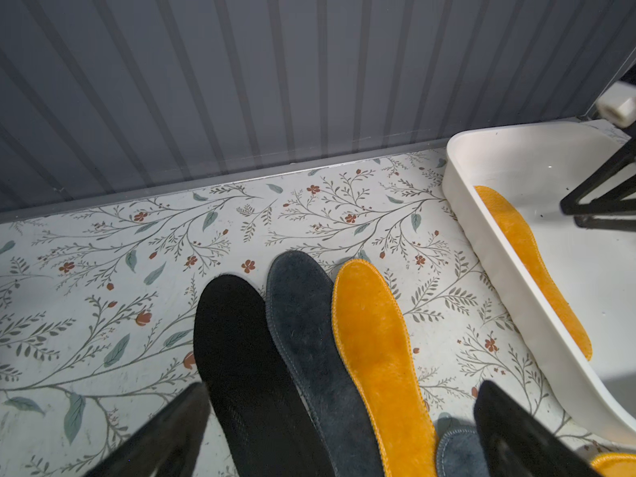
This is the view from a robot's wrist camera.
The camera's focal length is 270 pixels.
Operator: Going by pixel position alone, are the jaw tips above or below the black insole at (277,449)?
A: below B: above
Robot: B
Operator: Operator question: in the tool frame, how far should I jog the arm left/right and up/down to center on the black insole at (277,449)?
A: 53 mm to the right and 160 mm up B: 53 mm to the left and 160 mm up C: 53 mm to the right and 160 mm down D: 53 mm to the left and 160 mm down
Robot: D
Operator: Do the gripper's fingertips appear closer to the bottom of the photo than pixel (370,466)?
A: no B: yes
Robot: A
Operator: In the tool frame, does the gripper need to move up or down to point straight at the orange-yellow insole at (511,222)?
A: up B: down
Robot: B
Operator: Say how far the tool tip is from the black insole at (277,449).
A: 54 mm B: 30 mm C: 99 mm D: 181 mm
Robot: D
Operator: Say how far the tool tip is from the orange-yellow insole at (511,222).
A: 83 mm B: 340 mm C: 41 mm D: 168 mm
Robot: B
